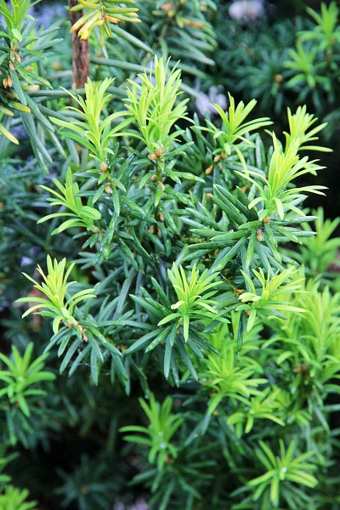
The camera is separated from the light green shoot seen at (287, 169) by 15.2 inches.
Of pixel (265, 295) and pixel (79, 51), nearest the camera position is pixel (265, 295).
The range from the camera to the sprig seen at (157, 107) is 15.7 inches.
In camera coordinates, pixel (320, 368) has a depth of 18.0 inches.
From the lens, pixel (161, 108) is about 15.8 inches away.
The direct distance between the light green shoot seen at (287, 169) and the sprig seen at (157, 107) works out to 2.8 inches.
